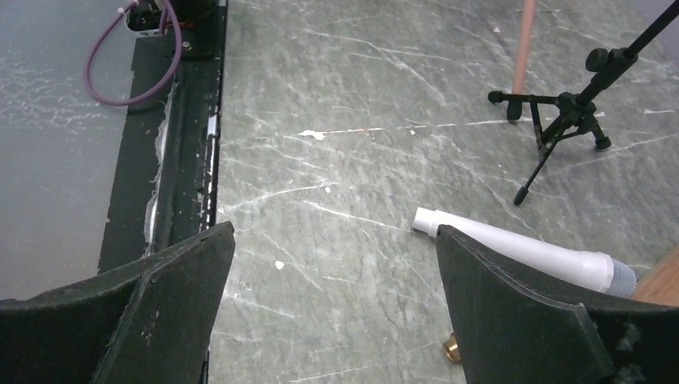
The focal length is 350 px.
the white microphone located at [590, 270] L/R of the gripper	right
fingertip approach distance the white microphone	85mm
